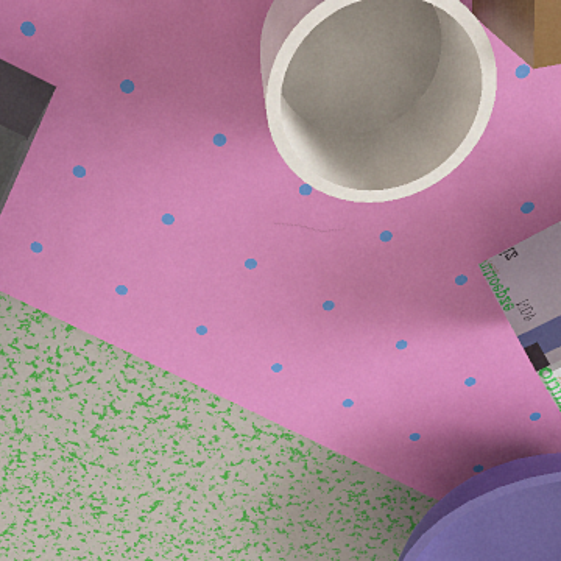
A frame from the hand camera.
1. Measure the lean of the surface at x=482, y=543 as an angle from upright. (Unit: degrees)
roughly 90 deg
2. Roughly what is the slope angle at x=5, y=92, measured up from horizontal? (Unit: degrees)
roughly 90 deg
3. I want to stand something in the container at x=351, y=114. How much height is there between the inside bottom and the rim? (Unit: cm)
roughly 2.6 cm
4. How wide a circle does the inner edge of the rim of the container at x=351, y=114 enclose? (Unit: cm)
roughly 3.2 cm
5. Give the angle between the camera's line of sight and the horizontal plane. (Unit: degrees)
roughly 58 deg
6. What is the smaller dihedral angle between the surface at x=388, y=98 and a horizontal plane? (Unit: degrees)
roughly 0 deg
